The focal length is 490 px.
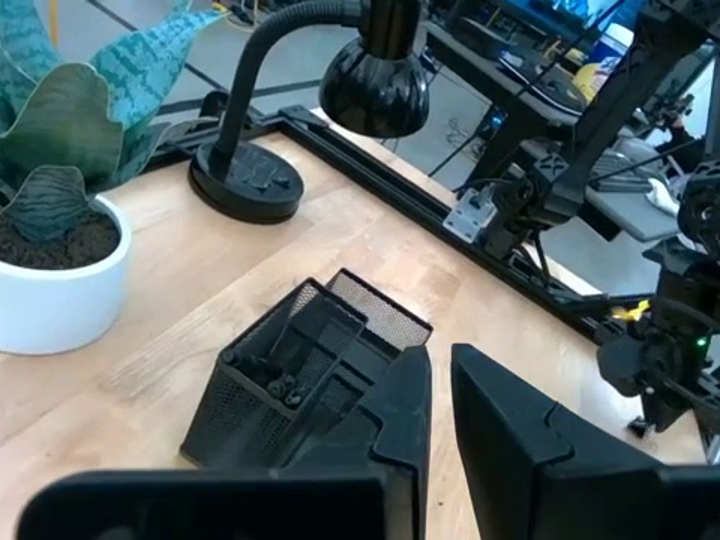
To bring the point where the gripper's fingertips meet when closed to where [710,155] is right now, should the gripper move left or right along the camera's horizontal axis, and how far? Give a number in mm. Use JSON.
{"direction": "right", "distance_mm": 313}

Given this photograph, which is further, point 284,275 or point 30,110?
point 284,275

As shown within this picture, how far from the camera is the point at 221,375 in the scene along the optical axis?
0.268 meters

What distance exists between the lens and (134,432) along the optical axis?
0.320 metres

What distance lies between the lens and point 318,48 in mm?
4228

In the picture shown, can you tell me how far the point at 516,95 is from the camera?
3.621ft

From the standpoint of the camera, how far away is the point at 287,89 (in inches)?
127.51

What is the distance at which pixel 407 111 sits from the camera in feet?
1.784

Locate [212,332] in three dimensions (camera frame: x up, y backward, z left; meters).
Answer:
(-0.051, -0.407, 0.120)

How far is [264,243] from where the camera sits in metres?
0.523

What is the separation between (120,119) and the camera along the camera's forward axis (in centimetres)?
29.7

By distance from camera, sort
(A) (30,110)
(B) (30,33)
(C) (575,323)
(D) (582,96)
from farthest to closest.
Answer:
(D) (582,96) > (C) (575,323) > (B) (30,33) > (A) (30,110)

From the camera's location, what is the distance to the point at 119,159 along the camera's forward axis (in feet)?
0.970

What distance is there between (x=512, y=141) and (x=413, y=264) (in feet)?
2.175

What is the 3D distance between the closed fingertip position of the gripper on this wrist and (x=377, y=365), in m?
0.353

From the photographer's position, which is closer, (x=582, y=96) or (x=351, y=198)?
(x=351, y=198)

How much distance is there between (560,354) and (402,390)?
1.953 feet

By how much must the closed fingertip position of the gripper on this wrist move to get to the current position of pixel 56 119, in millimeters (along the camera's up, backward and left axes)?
(87, -115, 152)

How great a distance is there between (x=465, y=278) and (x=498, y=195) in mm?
127

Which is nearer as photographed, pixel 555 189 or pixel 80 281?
pixel 80 281

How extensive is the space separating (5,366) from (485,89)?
113.3 centimetres

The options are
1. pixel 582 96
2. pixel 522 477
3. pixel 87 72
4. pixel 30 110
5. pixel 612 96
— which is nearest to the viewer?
pixel 522 477

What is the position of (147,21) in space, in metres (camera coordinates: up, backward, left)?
(1.582, -3.182, 1.346)

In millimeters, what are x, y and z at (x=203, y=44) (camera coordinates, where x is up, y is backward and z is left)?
(1458, -3209, 1007)

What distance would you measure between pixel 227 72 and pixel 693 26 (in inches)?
117.23

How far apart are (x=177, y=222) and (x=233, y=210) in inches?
2.41

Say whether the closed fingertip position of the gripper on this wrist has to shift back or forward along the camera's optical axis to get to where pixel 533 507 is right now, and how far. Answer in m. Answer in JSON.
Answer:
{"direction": "back", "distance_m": 0.050}
